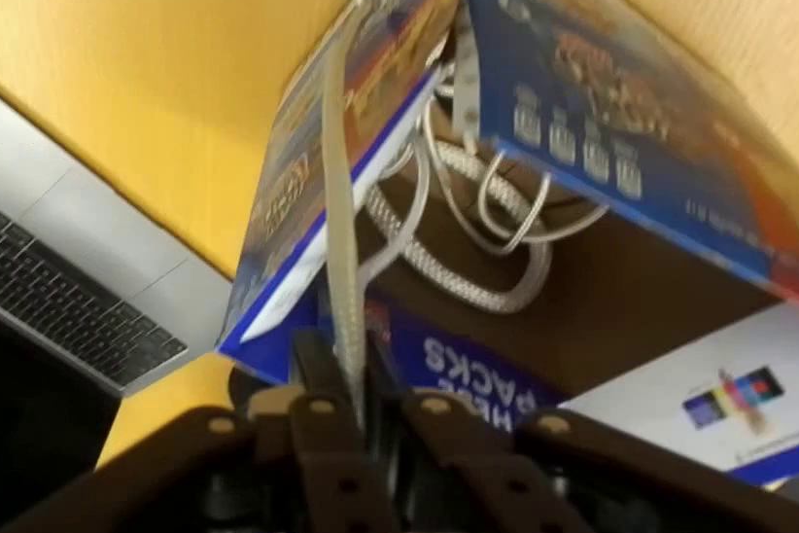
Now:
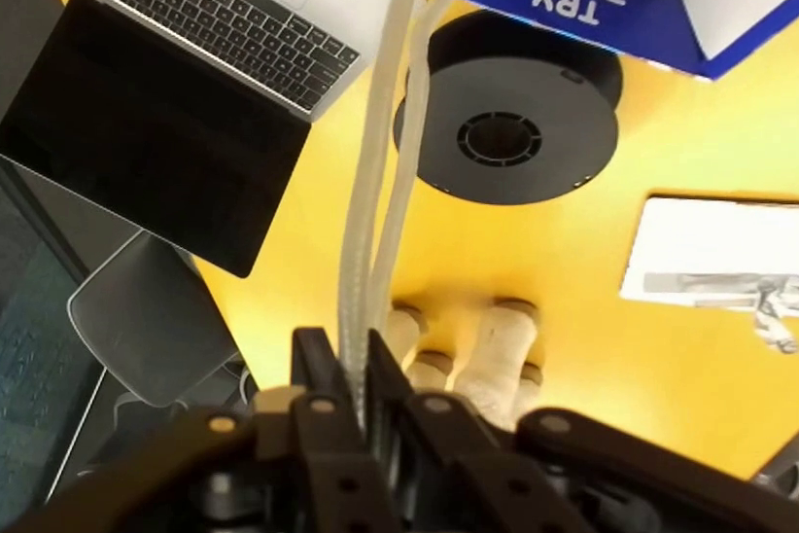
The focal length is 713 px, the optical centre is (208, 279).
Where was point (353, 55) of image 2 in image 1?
[180, 347]
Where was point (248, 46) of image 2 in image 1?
[64, 320]
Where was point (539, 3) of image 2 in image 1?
hidden
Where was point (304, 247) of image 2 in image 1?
hidden
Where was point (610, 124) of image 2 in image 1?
hidden
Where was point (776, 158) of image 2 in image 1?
hidden
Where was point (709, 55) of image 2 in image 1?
hidden
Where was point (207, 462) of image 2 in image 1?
on the gripper
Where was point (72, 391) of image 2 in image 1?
out of view
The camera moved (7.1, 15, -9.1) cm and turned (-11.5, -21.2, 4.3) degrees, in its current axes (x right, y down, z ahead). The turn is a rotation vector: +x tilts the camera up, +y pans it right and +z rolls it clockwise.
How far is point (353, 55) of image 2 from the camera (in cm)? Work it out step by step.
Match in image 1: (180, 347)
Lens distortion: small
With the camera's turn undone = (180, 347) rotated by (11.5, 21.2, -4.3) degrees = (454, 193)
Disparity in y = 193 - 55 = 138 px
Pixels from centre = 193 - 279 = -86 px
Depth = (focal length * move down - pixels from centre * move ahead) / disparity = (713 * 15 - (-86) * (-9.1)) / 138 = (10695 - 782.6) / 138 = 9912.4 / 138 = 71.8 cm
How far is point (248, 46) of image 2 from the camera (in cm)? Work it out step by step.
Match in image 1: (64, 320)
Lens distortion: small
With the camera's turn undone = (64, 320) rotated by (11.5, 21.2, -4.3) degrees = (330, 175)
Disparity in y = 175 - 46 = 129 px
Pixels from centre = 175 - 279 = -104 px
Depth = (focal length * move down - pixels from centre * move ahead) / disparity = (713 * 15 - (-104) * (-9.1)) / 129 = (10695 - 946.4) / 129 = 9748.6 / 129 = 75.6 cm
